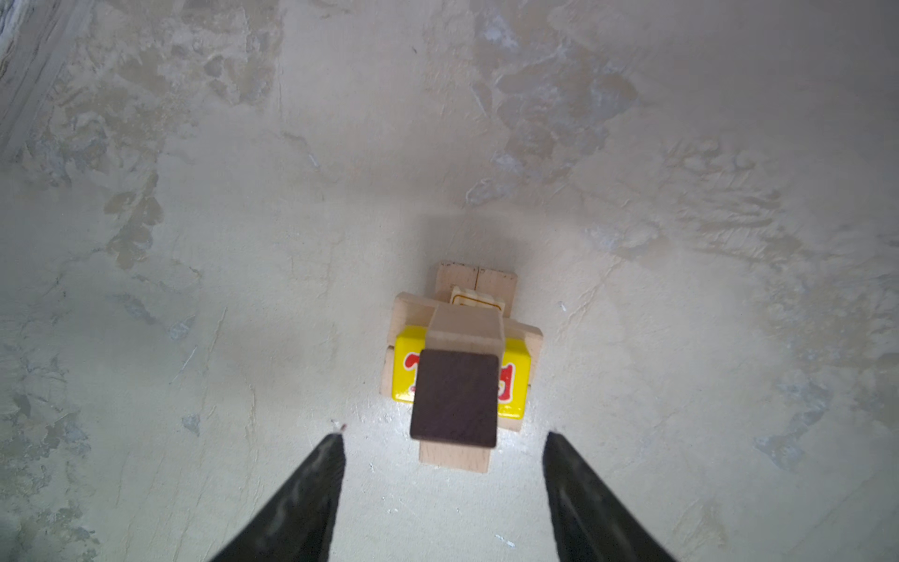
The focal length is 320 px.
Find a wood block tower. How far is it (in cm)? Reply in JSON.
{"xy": [465, 326], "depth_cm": 12.5}
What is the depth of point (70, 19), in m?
0.22
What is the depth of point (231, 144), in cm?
21.8
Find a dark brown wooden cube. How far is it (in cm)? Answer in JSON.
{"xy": [454, 398], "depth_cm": 11.0}
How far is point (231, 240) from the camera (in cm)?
22.6
